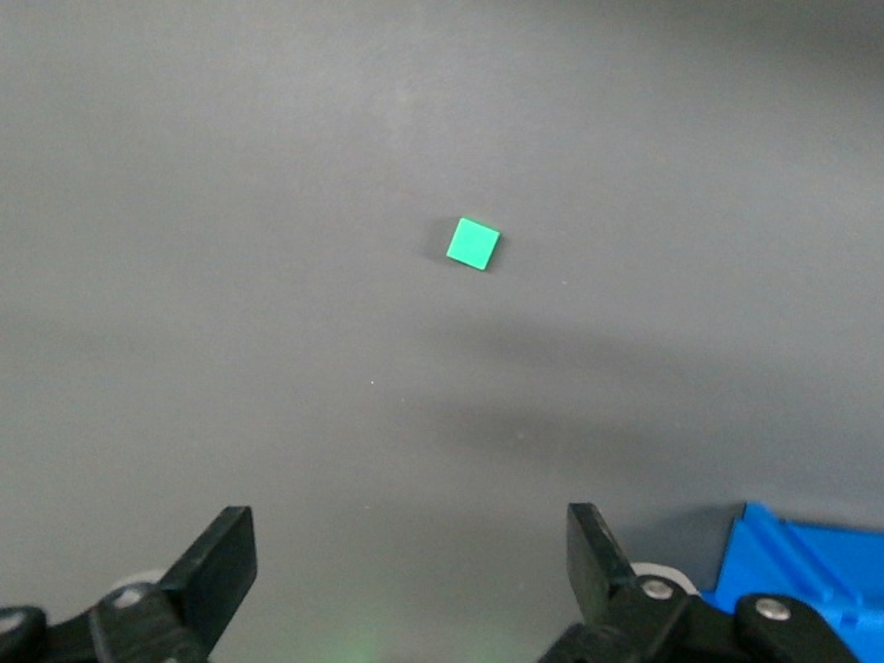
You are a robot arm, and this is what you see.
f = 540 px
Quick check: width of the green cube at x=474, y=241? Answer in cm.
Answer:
3.8 centimeters
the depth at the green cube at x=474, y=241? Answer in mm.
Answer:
478 millimeters
